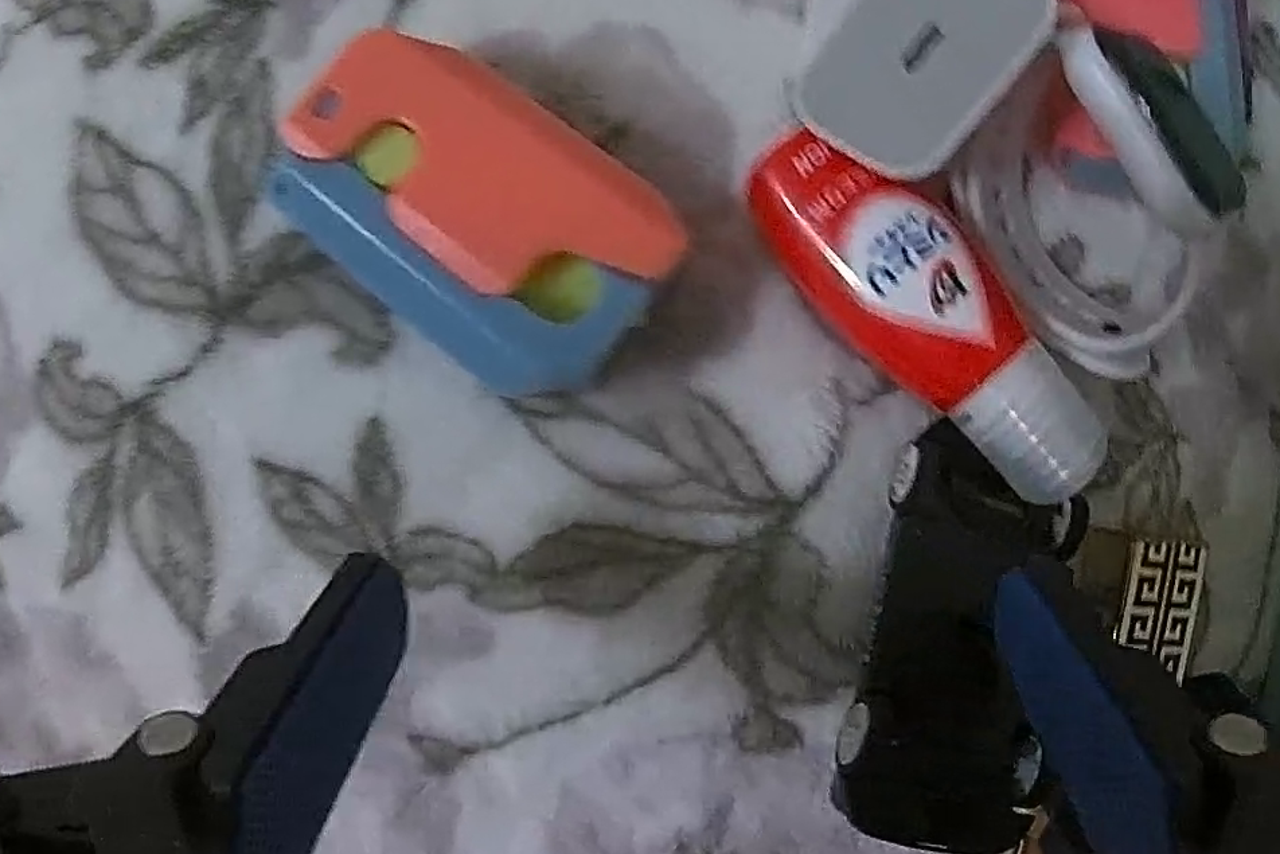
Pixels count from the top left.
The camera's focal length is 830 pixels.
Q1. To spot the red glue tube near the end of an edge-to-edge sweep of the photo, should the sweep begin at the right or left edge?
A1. left

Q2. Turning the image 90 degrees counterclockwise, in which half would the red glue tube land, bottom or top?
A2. top

